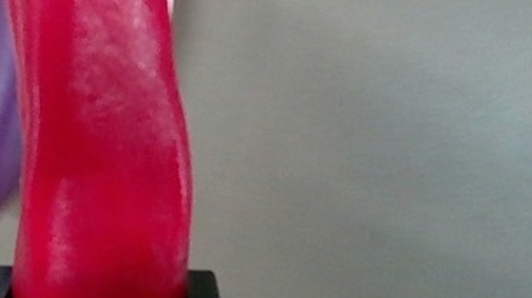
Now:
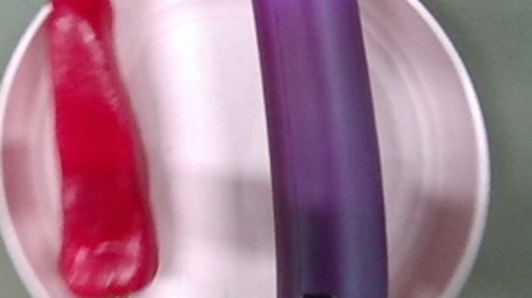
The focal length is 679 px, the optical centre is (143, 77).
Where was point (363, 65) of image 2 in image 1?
out of view
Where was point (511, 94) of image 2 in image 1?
out of view
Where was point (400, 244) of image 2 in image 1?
hidden
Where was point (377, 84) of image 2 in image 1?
out of view
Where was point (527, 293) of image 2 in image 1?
hidden
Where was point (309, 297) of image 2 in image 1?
on the gripper
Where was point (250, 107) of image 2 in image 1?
out of view
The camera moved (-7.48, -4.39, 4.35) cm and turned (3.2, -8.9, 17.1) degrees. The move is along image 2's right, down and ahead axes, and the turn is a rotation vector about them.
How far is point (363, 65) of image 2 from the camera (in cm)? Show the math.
Same point in image 1: out of view, so can't triangulate
Estimated depth ≈ 23.3 cm
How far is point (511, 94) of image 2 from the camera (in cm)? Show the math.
Same point in image 1: out of view, so can't triangulate
Estimated depth ≈ 27.0 cm
